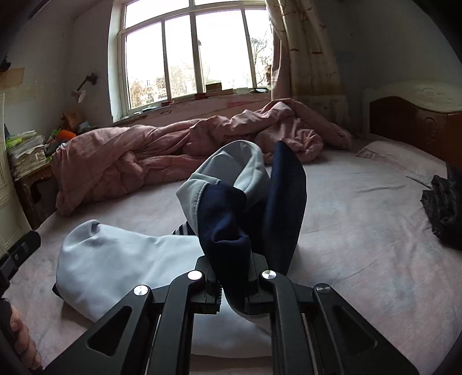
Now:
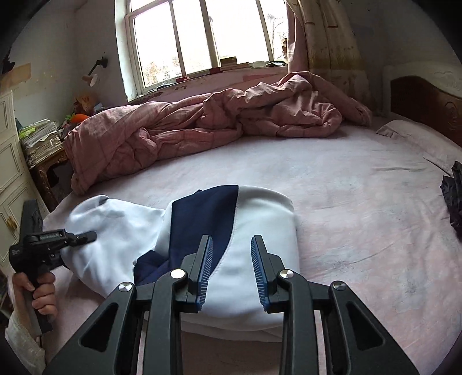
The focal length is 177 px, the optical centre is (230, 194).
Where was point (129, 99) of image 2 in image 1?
[114, 120]
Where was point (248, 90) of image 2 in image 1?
[233, 118]
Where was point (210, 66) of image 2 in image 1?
[195, 91]
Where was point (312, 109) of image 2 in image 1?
[295, 136]
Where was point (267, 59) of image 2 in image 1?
[251, 85]
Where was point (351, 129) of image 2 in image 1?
[332, 153]
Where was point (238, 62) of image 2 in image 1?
[223, 88]
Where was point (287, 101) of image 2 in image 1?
[271, 129]
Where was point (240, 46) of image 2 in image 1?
[225, 72]
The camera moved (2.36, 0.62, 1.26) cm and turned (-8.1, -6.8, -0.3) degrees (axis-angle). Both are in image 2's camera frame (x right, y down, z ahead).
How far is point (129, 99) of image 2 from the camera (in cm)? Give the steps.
Match in image 1: (114, 120)
Lens distortion: too large to triangulate
Estimated depth: about 123.4 cm
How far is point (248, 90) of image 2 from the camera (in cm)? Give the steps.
Match in image 1: (233, 118)
Lens distortion: too large to triangulate
Estimated depth: about 68.2 cm
